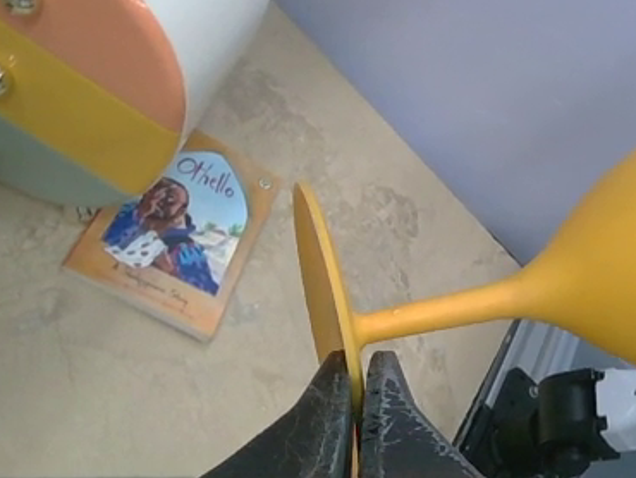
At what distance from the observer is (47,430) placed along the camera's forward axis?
1.630 feet

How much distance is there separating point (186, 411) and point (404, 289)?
0.941 feet

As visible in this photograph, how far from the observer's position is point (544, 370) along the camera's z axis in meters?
0.785

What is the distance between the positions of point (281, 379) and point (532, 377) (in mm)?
329

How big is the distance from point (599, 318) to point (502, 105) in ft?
2.222

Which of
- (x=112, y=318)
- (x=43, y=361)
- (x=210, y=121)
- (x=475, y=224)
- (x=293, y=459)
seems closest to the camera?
(x=293, y=459)

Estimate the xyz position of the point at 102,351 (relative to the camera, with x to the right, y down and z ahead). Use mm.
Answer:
(-166, 88, 542)

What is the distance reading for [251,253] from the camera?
0.655m

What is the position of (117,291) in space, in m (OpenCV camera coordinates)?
(-0.160, 0.043, 0.563)

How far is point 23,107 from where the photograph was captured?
46.9 centimetres

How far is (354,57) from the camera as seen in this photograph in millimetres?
859

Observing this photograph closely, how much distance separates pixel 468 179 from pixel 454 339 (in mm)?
237

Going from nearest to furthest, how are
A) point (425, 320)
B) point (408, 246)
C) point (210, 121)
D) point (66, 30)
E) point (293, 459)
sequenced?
point (293, 459) → point (425, 320) → point (66, 30) → point (210, 121) → point (408, 246)

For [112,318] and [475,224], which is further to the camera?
[475,224]

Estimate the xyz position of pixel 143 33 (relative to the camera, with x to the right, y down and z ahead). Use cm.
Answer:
(-9.8, -11.7, 39.9)

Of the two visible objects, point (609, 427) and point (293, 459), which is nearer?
point (293, 459)

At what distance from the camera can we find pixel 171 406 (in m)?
0.548

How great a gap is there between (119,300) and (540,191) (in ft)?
1.729

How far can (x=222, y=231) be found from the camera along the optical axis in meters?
0.640

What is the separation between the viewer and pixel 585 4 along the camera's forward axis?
68.0 centimetres

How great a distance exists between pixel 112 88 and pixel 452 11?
0.462 metres

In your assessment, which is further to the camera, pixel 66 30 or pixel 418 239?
pixel 418 239

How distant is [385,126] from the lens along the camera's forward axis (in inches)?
33.38
